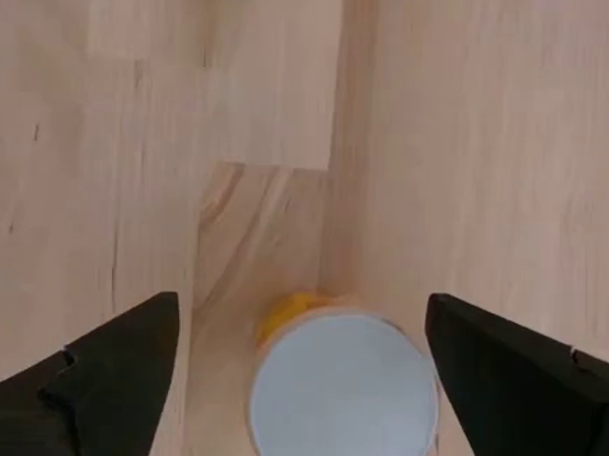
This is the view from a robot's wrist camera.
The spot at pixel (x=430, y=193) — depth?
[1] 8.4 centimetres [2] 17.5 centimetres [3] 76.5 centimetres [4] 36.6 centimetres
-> [2] 17.5 centimetres
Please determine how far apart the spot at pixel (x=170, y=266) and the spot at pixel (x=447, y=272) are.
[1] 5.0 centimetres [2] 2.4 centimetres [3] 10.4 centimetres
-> [3] 10.4 centimetres
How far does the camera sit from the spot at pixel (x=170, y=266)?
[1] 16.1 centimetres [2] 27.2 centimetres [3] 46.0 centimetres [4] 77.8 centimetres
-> [1] 16.1 centimetres
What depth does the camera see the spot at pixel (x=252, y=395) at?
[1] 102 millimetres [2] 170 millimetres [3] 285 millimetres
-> [1] 102 millimetres
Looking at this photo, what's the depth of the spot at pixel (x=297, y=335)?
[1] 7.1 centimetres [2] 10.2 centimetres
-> [2] 10.2 centimetres
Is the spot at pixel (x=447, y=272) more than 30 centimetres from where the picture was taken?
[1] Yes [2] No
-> [2] No
